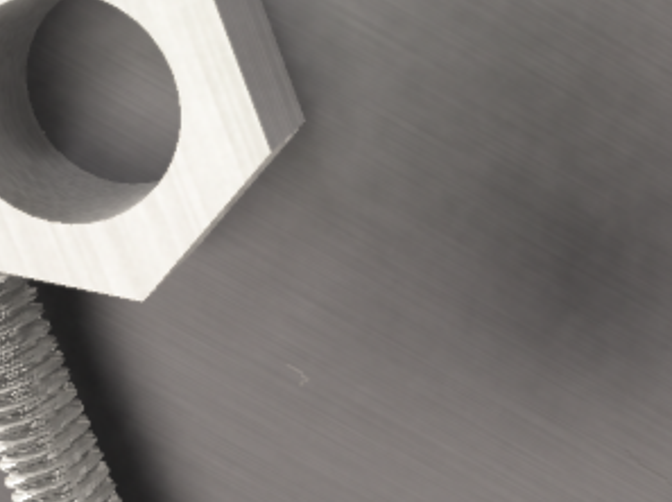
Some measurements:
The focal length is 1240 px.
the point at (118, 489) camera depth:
0.168 meters
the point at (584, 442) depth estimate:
0.156 meters
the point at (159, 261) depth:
0.137 meters
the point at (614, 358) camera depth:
0.153 meters
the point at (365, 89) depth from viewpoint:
0.149 meters
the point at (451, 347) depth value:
0.156 meters
